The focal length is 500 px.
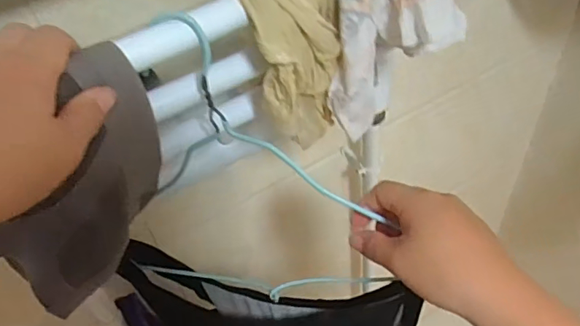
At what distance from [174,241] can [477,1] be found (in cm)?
59.8

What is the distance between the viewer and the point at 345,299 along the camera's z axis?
19.14 inches

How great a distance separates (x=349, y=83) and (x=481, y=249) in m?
0.14

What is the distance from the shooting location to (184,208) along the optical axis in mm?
846

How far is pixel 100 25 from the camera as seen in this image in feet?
1.39

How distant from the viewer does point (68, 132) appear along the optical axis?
25.4 cm

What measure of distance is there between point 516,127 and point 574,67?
7.32 inches

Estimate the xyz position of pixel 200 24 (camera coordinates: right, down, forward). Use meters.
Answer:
(-0.056, -0.087, 0.312)

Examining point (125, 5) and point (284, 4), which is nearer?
point (284, 4)

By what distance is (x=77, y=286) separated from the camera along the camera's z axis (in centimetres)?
35.3

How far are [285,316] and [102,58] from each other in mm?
367

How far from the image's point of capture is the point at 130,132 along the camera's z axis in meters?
0.32

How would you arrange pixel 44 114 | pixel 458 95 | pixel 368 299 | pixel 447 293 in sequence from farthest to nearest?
pixel 458 95, pixel 368 299, pixel 447 293, pixel 44 114

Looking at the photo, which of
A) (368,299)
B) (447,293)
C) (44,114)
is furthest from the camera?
(368,299)

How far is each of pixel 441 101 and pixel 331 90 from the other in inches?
18.44

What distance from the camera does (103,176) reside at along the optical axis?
320 millimetres

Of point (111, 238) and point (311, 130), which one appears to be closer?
point (111, 238)

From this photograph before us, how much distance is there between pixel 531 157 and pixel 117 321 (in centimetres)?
91.8

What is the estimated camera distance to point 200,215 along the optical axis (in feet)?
2.75

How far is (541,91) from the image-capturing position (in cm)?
102.1

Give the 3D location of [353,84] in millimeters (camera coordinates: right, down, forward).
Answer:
(47, -58, 369)

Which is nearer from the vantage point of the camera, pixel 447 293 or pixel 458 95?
pixel 447 293

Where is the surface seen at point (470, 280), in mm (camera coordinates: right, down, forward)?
(108, 71, 306)
